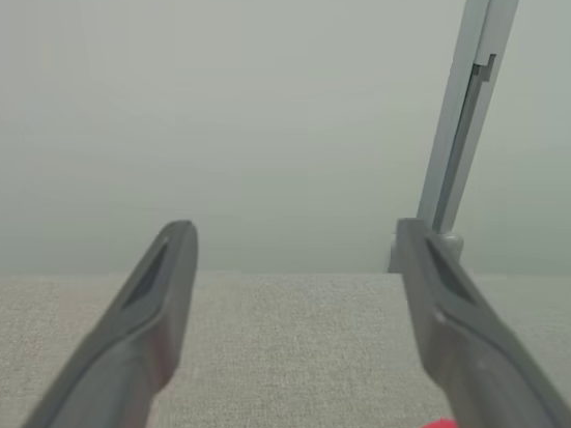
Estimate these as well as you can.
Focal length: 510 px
Input: Depth reading at the spot at pixel (441, 15)?
1. 32.7 inches
2. 23.0 inches
3. 46.5 inches
Output: 2.
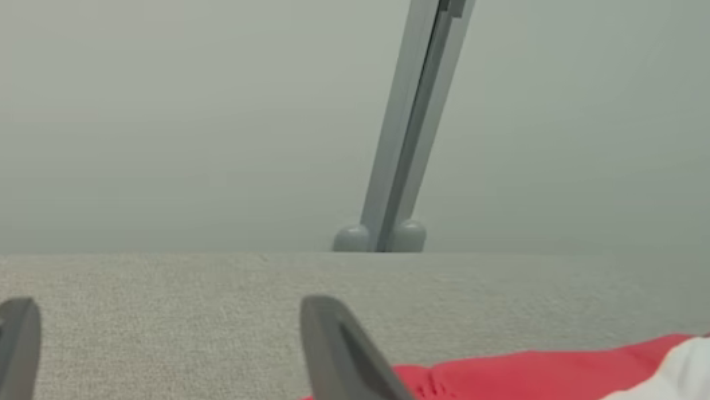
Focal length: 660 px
Input: Depth reading at the spot at pixel (43, 177)?
1. 45.7 inches
2. 24.9 inches
Output: 2.
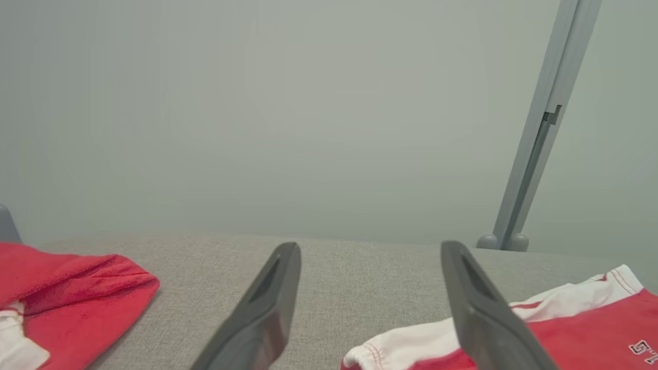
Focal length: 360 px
Input: Depth reading at the spot at pixel (230, 366)?
1. 2.6 inches
2. 5.2 inches
Output: 1.
